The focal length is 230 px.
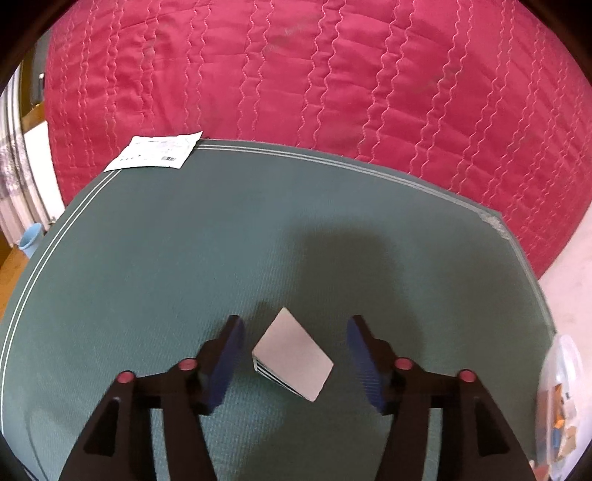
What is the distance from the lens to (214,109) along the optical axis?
0.296 meters

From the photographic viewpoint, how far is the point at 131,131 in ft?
0.993

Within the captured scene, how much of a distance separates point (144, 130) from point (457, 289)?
21.42 inches

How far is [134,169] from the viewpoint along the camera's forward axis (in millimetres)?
246

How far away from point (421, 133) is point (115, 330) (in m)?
0.464

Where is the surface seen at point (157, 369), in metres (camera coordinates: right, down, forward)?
(-0.086, 0.068, 0.110)

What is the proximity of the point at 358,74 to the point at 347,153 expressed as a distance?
0.139 m

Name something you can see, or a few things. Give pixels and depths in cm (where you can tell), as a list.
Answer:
- green mat (148, 259): 16.1 cm
- red quilt (296, 73): 25.6 cm
- small white box (292, 357)
- white paper sheet (155, 153): 26.6 cm

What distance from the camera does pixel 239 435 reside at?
0.096 meters

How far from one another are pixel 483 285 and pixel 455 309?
81mm

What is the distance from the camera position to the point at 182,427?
0.148ft

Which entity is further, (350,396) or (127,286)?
(127,286)

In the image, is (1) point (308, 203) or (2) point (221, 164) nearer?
(1) point (308, 203)

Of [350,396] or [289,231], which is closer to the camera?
[350,396]

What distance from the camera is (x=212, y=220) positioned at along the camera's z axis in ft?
0.660

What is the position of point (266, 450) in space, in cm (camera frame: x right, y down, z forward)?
(-1.6, 10.5, 9.2)

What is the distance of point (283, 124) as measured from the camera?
31.6cm

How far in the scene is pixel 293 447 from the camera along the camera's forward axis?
9.5 cm
